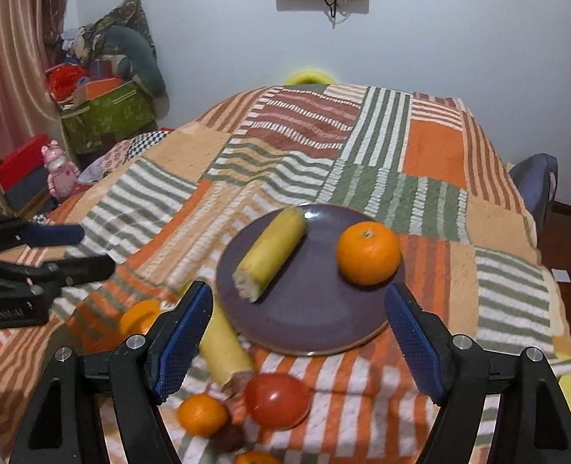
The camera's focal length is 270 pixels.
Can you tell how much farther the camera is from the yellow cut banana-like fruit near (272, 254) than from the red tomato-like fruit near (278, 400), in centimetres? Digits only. 11.1
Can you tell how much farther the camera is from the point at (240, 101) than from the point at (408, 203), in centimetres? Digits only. 15.6
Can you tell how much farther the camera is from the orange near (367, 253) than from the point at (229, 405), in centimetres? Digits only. 5.7
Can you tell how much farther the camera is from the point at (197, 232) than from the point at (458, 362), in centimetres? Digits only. 28.6
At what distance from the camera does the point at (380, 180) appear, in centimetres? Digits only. 39.1
